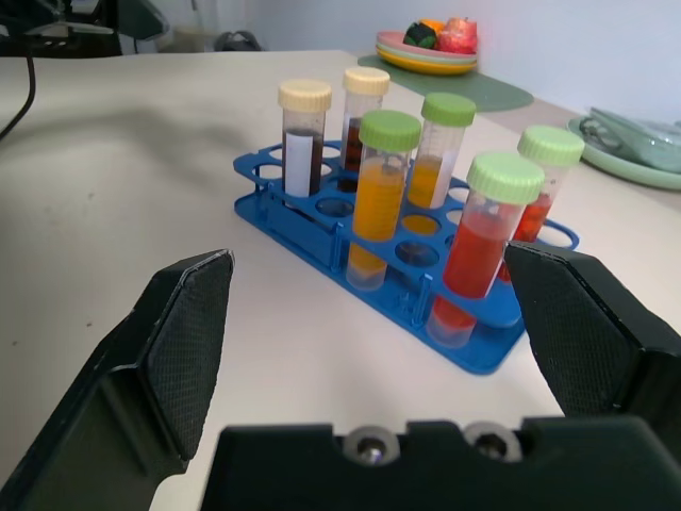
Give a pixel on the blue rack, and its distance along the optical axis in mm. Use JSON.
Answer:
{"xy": [319, 229], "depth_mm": 295}

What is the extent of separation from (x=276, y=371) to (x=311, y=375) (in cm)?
2.0

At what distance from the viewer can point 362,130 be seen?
0.756 ft

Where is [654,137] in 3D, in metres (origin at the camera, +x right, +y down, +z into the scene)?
(0.346, -0.127, 0.452)

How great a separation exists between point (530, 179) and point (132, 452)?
0.588 feet

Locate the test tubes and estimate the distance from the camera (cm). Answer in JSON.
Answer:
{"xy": [381, 197], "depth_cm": 24.7}

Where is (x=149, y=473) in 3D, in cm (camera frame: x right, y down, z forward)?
(-3.0, 3.5, 6.6)

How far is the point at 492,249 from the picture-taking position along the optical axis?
0.21 metres

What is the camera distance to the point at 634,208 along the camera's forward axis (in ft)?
1.43

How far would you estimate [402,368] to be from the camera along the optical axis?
0.24 meters

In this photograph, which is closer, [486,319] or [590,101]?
[486,319]

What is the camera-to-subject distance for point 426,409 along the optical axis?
0.740ft

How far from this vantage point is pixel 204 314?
83mm

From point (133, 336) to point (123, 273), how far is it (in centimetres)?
24.8

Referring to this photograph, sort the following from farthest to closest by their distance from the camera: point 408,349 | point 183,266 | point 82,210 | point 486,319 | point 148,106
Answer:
point 148,106, point 82,210, point 408,349, point 486,319, point 183,266

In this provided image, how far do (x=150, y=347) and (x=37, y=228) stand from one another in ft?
1.05

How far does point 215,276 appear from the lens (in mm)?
92

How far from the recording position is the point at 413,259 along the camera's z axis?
26.1 cm

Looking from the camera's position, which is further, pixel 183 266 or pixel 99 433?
pixel 183 266
